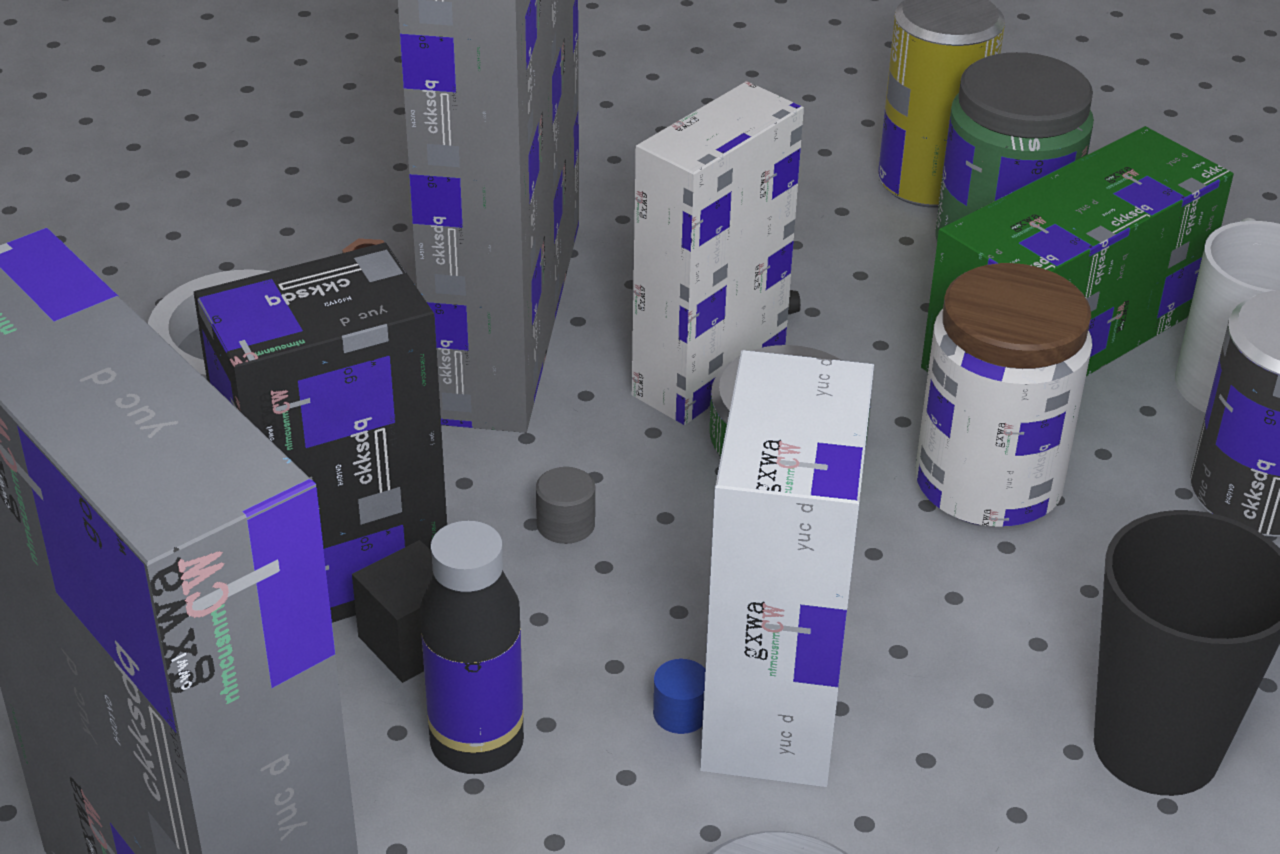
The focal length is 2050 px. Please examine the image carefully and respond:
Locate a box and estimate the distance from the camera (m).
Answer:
(339,396), 0.917 m

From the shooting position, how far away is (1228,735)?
0.902 m

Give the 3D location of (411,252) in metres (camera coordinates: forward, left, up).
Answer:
(1.242, 0.139, 0.106)

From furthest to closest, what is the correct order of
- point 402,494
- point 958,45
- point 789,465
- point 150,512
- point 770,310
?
1. point 958,45
2. point 770,310
3. point 402,494
4. point 789,465
5. point 150,512

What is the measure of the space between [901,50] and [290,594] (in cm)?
70.6

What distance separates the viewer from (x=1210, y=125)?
136.9 centimetres

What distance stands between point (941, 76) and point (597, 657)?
0.447m

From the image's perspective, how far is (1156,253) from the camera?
1137mm

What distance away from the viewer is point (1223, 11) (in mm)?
1492

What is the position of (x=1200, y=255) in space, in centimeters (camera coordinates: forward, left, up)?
(117.2, -32.1, 9.8)

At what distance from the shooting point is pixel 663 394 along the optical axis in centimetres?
111.8

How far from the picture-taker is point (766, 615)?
862 mm

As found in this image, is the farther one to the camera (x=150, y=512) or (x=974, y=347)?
(x=974, y=347)

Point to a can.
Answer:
(929, 88)

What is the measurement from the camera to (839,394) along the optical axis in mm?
866

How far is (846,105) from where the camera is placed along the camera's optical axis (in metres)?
1.382

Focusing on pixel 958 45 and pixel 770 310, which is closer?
pixel 770 310

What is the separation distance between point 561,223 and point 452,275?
0.478 ft

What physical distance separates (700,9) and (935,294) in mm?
440
